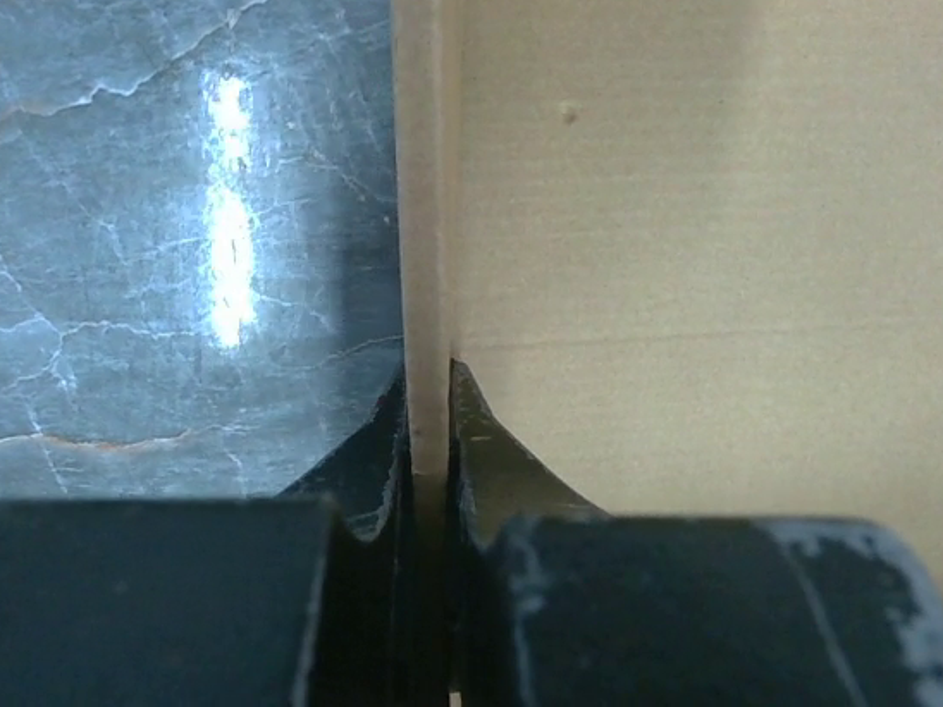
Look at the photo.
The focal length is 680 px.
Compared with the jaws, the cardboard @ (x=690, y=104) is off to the right.
